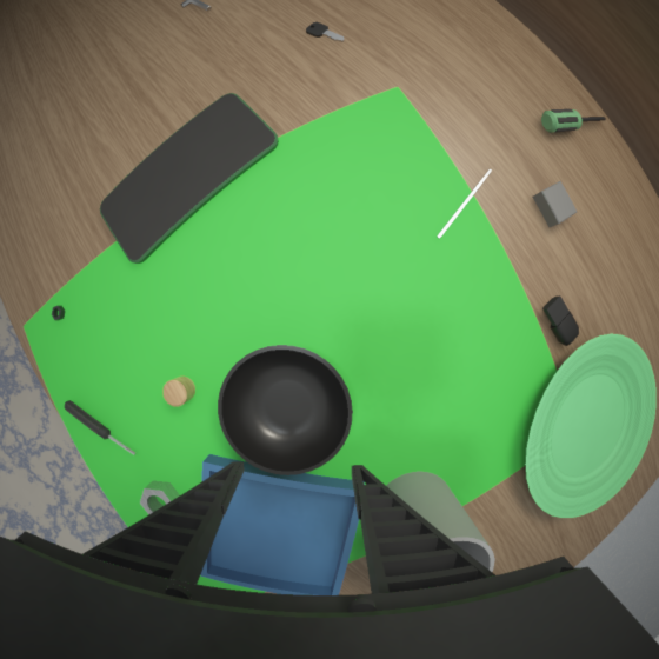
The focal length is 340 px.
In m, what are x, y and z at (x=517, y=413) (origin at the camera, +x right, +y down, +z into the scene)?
(0.161, 0.072, 0.258)

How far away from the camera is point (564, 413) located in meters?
0.25

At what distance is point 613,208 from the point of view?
25.0cm

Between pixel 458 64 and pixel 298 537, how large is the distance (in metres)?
0.46

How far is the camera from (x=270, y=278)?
253 millimetres

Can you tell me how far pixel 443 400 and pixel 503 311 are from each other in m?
0.09

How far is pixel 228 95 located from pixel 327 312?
0.21m

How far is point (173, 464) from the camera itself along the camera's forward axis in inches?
10.20

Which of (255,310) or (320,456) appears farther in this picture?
(255,310)

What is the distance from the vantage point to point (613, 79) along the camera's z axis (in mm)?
228

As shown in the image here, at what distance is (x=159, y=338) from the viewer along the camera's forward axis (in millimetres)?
255

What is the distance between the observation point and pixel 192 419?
257 mm

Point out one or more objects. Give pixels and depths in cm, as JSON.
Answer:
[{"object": "bowl", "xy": [285, 410], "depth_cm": 25.3}, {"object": "nut", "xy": [158, 490], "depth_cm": 24.3}, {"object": "screwdriver", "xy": [92, 423], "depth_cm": 24.8}, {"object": "plug", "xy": [561, 320], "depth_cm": 24.3}, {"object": "phone", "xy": [185, 174], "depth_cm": 24.1}, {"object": "tray", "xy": [284, 532], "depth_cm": 25.9}]

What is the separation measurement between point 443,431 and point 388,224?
169 millimetres

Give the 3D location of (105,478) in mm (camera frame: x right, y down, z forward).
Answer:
(-216, 144, 260)

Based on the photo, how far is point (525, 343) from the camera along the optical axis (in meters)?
0.26
